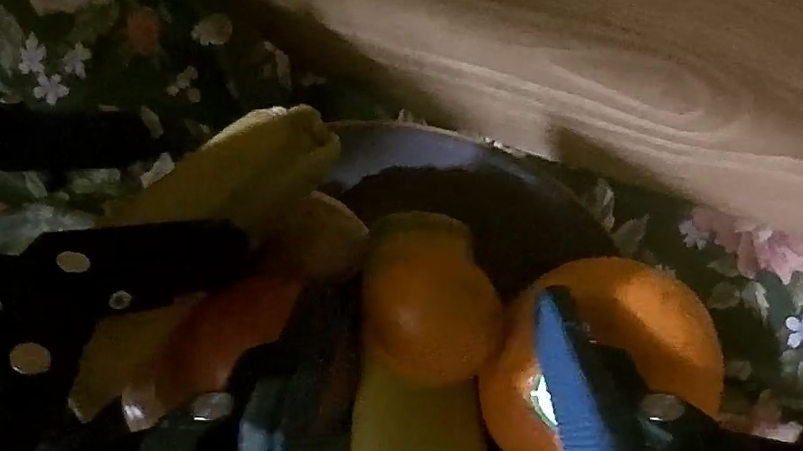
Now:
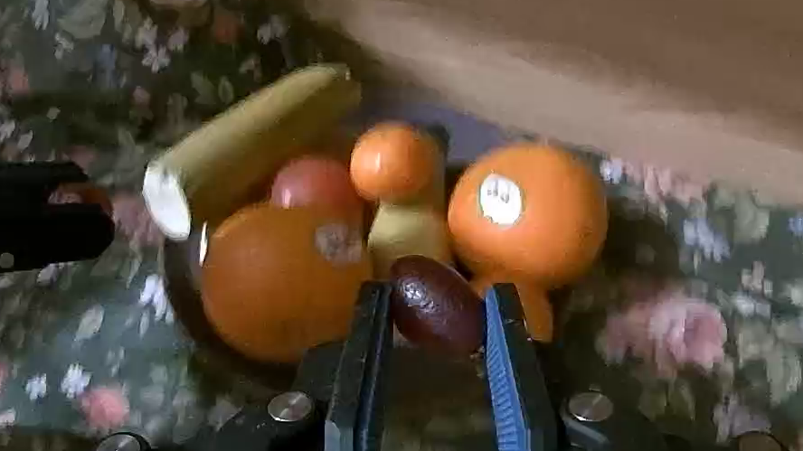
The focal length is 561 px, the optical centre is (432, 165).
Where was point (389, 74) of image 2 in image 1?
[380, 80]
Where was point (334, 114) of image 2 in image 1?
[295, 191]
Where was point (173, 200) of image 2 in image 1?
hidden
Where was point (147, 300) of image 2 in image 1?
out of view
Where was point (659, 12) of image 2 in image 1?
[791, 23]
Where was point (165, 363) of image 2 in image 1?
out of view
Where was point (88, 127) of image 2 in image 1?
out of view
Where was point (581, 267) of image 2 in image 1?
out of view
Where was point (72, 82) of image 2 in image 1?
out of view
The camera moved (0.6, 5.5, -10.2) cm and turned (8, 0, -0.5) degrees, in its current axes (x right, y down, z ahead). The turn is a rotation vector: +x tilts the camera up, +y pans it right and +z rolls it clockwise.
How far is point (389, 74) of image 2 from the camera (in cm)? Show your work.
Match in image 1: (380, 80)
Lens distortion: small
With the camera's turn undone = (380, 80) rotated by (-8, 0, 0.5) degrees = (381, 159)
Parallax in y = 159 - 74 = 85 px
Pixels from centre = 159 - 165 = -6 px
Depth = (focal length * move down - pixels from centre * move ahead) / parallax = (561 * 5.5 - (-6) * (-10.2)) / 85 = (3085.5 - 61.2) / 85 = 3024.3 / 85 = 35.6 cm
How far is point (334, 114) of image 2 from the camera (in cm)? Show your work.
Match in image 1: (295, 191)
Lens distortion: small
With the camera's turn undone = (295, 191) rotated by (-8, 0, 0.5) degrees = (292, 269)
Parallax in y = 269 - 114 = 155 px
Pixels from centre = 269 - 165 = 104 px
Depth = (focal length * move down - pixels from centre * move ahead) / parallax = (561 * 5.5 - 104 * (-10.2)) / 155 = (3085.5 - (-1060.8)) / 155 = 4146.3 / 155 = 26.8 cm
